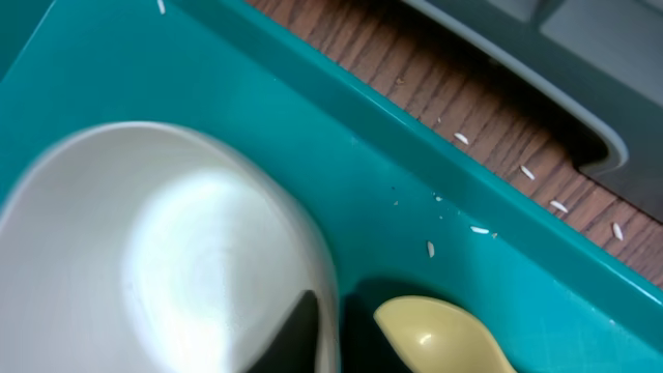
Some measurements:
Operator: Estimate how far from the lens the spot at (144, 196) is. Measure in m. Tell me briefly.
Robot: 0.119 m or so.
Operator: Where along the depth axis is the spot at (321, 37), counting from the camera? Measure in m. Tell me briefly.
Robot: 0.144 m.
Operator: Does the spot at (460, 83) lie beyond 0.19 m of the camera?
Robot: nope
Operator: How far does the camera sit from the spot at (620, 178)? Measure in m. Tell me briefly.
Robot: 0.116 m, roughly.
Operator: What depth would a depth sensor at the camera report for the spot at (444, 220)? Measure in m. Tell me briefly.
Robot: Depth: 0.136 m.
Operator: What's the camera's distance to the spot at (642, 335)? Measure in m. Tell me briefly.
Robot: 0.125 m or so.
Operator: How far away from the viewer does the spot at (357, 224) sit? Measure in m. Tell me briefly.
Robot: 0.140 m from the camera.
